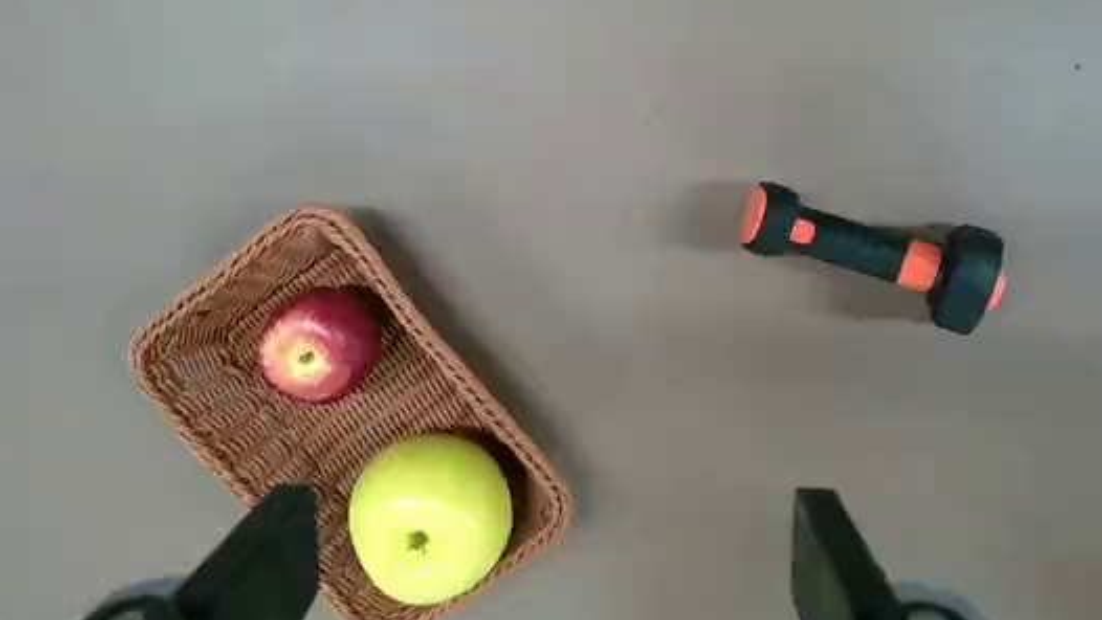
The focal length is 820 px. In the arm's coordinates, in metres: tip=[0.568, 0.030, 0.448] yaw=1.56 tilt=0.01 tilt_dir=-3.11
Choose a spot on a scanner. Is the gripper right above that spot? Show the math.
Scanner: pixel (876, 254)
Where the gripper would land: (602, 238)
Gap right in the picture ≈ 0.180 m
Gap up in the picture ≈ -0.003 m
Picture right, in the arm's axes = (cos(yaw), sin(yaw)) = (cos(1.56), sin(1.56)) = (0.011, 1.000)
Picture up, in the arm's axes = (-sin(yaw), cos(yaw)) = (-1.000, 0.011)
Move = gap right × picture right + gap up × picture up = 0.180 × (0.011, 1.000) + (-0.003) × (-1.000, 0.011) = (0.005, 0.180) m
Goal = tip + move = (0.568, 0.030) + (0.005, 0.180) = (0.573, 0.210) m
Length of the move = √(0.005² + 0.180²) = 0.180 m
Lined up (within 0.02 m)? 0.180 ≥ 0.02, so no
